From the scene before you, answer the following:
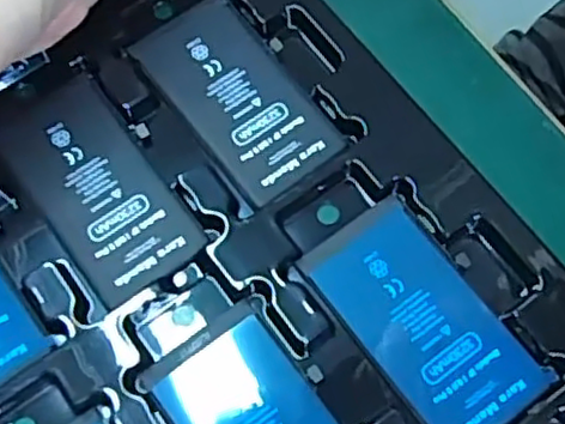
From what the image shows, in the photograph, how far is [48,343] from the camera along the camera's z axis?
10.36 inches

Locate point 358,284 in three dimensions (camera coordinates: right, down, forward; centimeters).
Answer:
(2.6, 2.5, 27.1)

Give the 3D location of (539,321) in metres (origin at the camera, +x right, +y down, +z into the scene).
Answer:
(0.087, 0.037, 0.264)

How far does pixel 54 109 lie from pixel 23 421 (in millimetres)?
112

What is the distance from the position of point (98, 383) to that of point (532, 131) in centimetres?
18.1

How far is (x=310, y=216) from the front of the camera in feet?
0.94

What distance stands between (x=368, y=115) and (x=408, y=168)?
2.5 centimetres

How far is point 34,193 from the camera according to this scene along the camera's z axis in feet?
0.94

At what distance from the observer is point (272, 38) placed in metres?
0.30

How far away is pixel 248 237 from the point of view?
0.28 meters

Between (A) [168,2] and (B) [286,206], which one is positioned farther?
(A) [168,2]

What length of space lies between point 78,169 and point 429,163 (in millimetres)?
127

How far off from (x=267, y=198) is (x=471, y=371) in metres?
0.09

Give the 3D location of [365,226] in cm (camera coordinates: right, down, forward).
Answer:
(3.0, 0.5, 27.9)

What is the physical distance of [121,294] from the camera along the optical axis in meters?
0.27

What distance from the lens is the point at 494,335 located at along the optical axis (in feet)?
0.86

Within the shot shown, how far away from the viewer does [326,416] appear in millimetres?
256

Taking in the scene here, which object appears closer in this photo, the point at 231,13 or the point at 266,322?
the point at 266,322

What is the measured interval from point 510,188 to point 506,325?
0.05m

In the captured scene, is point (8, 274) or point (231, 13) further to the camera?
point (231, 13)

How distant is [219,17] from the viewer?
310 mm
